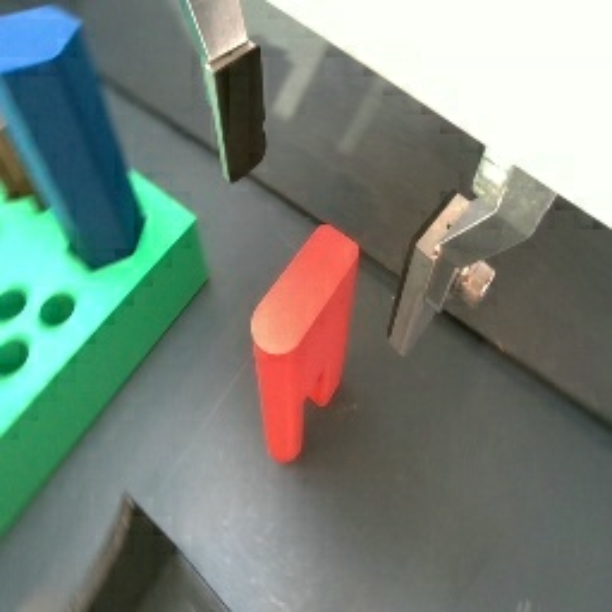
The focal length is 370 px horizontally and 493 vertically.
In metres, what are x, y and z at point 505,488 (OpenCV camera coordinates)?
(0.128, 0.085, 0.229)

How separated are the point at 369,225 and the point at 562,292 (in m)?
0.138

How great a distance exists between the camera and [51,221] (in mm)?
263

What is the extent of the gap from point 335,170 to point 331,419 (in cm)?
15.5

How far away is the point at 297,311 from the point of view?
165 mm

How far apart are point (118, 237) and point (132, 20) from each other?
270 mm

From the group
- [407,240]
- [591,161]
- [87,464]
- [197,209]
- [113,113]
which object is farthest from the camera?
[113,113]

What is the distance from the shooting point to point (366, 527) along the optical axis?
219mm

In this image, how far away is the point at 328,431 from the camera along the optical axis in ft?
0.807

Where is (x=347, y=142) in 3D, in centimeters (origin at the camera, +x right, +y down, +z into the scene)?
(4.0, -10.1, 30.5)

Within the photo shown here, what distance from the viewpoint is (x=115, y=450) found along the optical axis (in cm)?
23.9

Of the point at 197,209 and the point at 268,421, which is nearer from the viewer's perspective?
the point at 268,421

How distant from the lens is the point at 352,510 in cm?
22.3

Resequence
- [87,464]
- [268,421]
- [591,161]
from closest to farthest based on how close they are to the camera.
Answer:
[591,161] < [268,421] < [87,464]

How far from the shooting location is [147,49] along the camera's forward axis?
398mm

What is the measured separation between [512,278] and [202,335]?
8.85 inches

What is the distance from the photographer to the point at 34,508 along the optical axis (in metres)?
0.223

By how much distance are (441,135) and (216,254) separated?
19.0 centimetres

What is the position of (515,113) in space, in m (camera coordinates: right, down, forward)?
(0.040, -0.027, 0.068)

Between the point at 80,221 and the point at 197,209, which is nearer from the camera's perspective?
the point at 80,221

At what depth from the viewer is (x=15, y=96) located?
6.75 inches

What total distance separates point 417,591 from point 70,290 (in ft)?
0.810

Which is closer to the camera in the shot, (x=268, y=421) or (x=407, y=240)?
(x=268, y=421)
